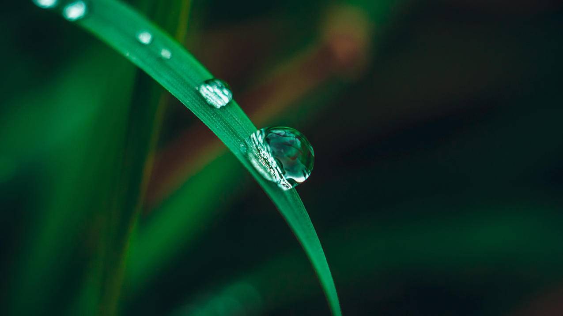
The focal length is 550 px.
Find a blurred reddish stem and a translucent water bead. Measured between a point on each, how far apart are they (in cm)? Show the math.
Blurred reddish stem: pixel (265, 100), depth: about 4.7 cm
Translucent water bead: pixel (281, 155), depth: about 2.7 cm
Difference in the image plane: about 0.5 cm
Depth difference = 4.7 - 2.7 = 2.0 cm
Straight-line distance = sqrt(difference in the image plane^2 + depth difference^2) = sqrt(0.5^2 + 2.0^2) = 2.1 cm
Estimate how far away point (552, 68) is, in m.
0.05
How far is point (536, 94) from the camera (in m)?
0.05
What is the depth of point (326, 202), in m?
0.05
